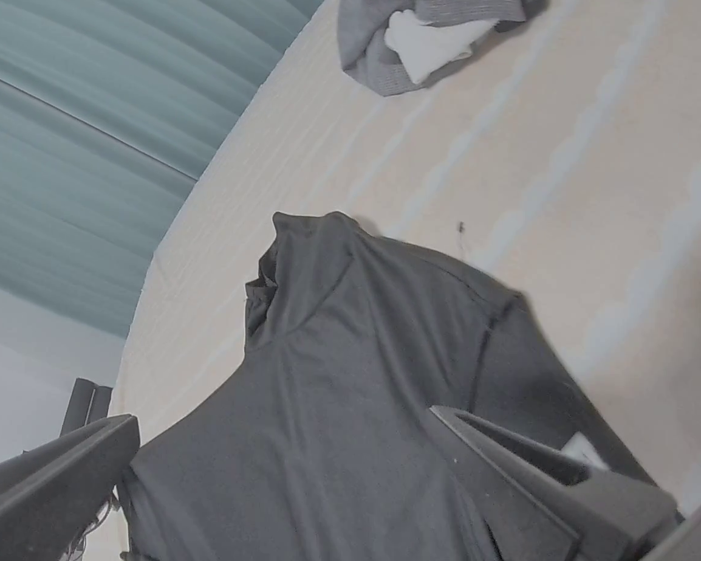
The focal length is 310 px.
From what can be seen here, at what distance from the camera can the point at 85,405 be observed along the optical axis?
1.62 meters

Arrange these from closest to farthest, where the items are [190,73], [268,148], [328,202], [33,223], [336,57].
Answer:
[328,202], [336,57], [268,148], [190,73], [33,223]

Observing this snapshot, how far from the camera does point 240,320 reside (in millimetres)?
380

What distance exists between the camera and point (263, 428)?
0.26m

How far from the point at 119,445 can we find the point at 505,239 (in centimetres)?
20.6

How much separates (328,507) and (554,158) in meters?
0.26

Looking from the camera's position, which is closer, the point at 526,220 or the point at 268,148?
the point at 526,220

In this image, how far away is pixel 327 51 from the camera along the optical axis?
0.57m

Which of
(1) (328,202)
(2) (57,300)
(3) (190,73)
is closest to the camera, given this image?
(1) (328,202)

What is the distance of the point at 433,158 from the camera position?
0.813 feet

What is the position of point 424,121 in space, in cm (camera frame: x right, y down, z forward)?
(7.2, -14.2, 27.1)

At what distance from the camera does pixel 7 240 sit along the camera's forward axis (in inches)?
48.83

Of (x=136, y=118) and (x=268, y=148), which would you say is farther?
(x=136, y=118)

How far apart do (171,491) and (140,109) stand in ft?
5.08

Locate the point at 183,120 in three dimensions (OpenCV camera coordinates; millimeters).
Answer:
(-768, -771, 1236)

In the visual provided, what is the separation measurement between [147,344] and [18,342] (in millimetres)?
1943

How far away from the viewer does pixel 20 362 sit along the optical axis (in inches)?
55.41

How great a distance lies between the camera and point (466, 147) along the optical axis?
22.6cm

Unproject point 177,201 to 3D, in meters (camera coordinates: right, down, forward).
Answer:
(-0.940, -0.437, 1.521)

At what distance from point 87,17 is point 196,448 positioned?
165.3cm

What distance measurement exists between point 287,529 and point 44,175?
198.8 cm

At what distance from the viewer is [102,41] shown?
33.34 inches

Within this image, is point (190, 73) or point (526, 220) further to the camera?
point (190, 73)
